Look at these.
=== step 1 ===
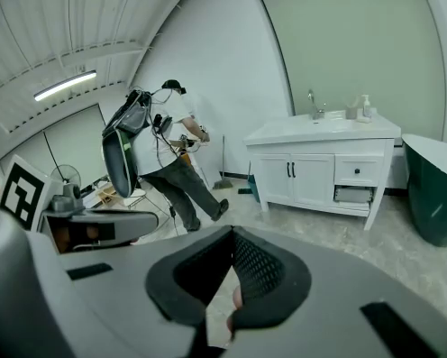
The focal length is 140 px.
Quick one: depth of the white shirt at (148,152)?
91.8 centimetres.
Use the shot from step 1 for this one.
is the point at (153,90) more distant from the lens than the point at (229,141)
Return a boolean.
True
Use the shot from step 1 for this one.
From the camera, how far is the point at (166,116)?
88.9 centimetres.
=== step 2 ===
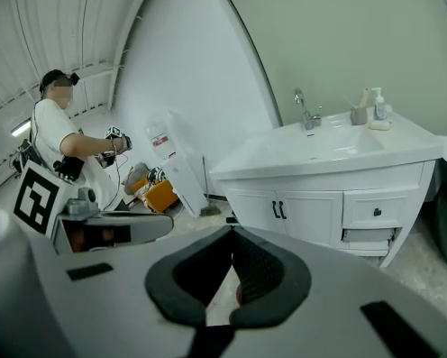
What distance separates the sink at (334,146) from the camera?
44.5 centimetres.
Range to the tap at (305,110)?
64.6 centimetres.
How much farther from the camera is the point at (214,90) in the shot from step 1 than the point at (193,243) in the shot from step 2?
140.5 centimetres.
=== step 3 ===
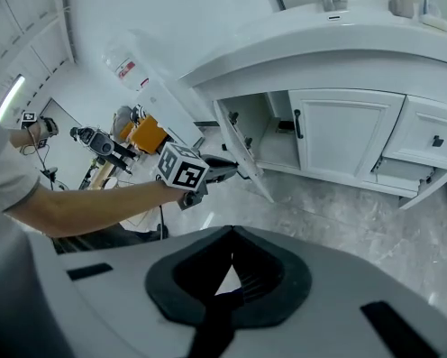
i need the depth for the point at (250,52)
21.7 centimetres.
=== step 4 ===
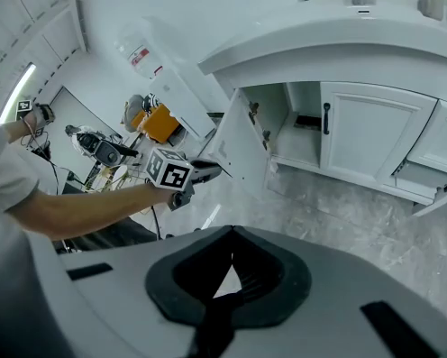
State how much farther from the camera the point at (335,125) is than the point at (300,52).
11.6 centimetres.
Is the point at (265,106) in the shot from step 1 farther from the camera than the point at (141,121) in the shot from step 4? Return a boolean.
False
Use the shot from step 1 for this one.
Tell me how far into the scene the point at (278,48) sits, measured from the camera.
88.4 centimetres.
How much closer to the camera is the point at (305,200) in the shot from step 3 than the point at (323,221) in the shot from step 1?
26.7 centimetres.
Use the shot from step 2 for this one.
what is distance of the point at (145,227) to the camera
14.7 centimetres.
